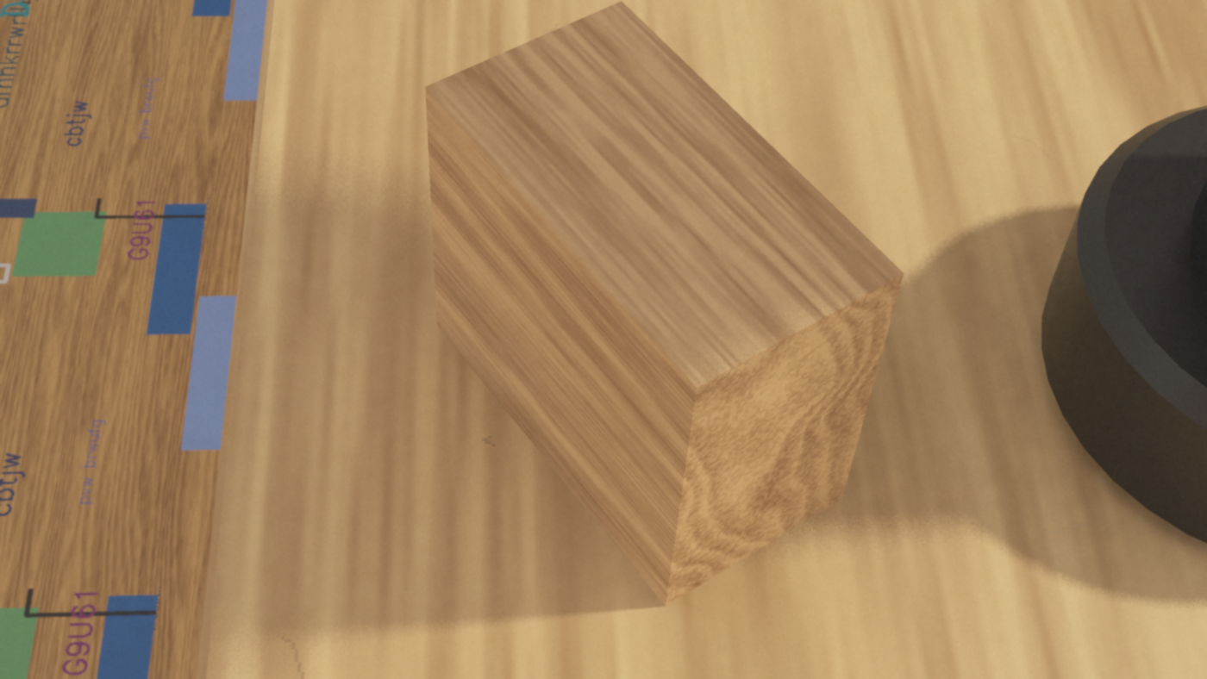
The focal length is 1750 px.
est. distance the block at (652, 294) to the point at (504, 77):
2.0 inches.
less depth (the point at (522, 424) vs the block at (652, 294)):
The block at (652, 294).
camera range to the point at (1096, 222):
12.4 inches.
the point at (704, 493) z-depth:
11.0 inches.
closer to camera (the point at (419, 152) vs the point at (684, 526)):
The point at (684, 526).
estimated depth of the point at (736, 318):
10.2 inches.
